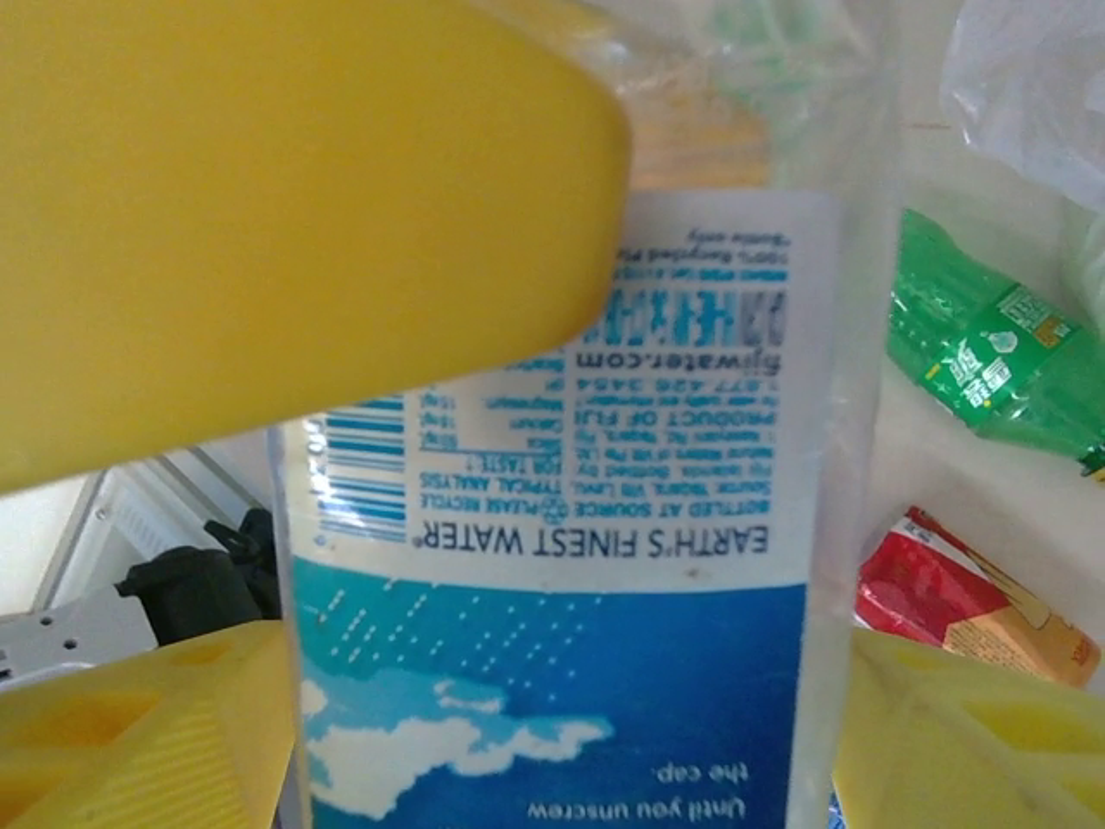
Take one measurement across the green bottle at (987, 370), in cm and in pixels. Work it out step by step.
Actual size ≈ 5.7 cm
Edge pixels: (957, 415), (1038, 299)
Size in the image = √((1038 - 957)² + (415 - 299)²) = 141 px
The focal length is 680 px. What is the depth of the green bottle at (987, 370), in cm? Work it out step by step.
Depth = focal length × actual size / size in the image = 680 × 5.7 / 141 = 27.5 cm
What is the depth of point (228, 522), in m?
0.566
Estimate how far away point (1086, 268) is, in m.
0.270
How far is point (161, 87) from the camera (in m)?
0.027
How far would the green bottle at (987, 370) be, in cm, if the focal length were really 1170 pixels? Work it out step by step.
Depth = focal length × actual size / size in the image = 1170 × 5.7 / 141 = 47.3 cm
